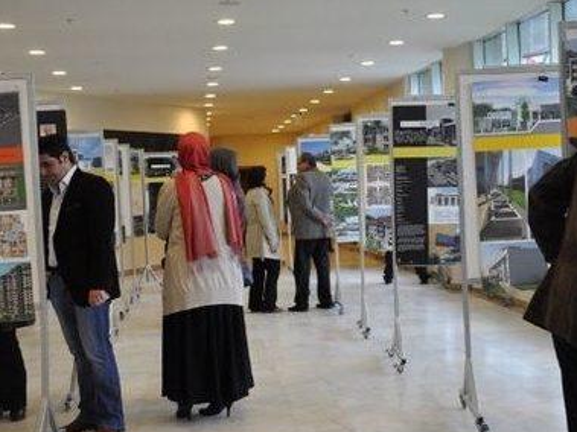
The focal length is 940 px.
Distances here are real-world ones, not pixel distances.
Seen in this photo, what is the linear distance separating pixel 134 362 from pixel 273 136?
2739cm

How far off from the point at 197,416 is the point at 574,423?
315cm

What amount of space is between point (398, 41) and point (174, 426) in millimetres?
7496

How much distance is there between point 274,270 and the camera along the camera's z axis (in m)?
10.1

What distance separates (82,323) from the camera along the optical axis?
5.00m

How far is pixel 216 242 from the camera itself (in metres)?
5.33

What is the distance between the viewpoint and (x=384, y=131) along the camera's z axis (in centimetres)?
855

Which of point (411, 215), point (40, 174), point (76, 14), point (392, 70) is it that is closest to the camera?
point (40, 174)

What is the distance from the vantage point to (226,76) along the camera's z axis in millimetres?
15235

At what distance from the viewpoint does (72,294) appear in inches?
194

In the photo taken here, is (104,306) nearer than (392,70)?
Yes

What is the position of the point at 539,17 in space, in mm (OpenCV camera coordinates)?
(2733, -2163, 10016)

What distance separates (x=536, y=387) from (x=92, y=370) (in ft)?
9.10

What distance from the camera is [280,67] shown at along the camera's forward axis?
14.2 m

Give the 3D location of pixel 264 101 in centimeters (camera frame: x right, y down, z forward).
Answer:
(-53, -253, 2060)

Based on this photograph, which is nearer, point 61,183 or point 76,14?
point 61,183

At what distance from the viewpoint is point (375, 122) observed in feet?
27.8

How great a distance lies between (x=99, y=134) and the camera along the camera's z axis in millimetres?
10063

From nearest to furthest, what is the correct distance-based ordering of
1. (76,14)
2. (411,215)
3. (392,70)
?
(411,215) → (76,14) → (392,70)

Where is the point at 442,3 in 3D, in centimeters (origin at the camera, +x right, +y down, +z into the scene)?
(151, -209, 911)

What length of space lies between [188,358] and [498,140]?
2127mm

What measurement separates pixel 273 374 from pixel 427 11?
14.9 ft

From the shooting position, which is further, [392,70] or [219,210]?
[392,70]
